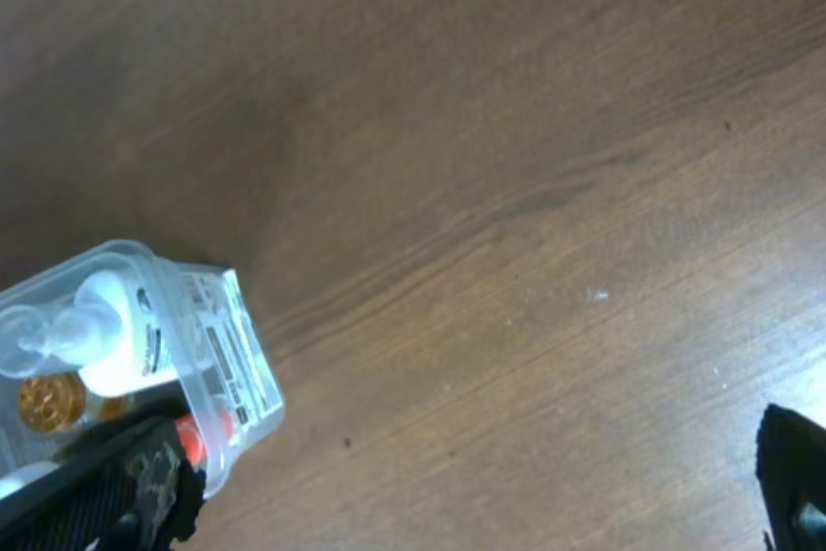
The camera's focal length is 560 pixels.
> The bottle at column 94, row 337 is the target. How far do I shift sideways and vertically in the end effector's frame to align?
Left by 16.5 cm, down by 7.4 cm.
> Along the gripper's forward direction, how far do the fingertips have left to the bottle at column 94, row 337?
14.1 cm.
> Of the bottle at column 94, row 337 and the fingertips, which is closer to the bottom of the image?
The fingertips.
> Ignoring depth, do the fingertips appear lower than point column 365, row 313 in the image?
Yes.
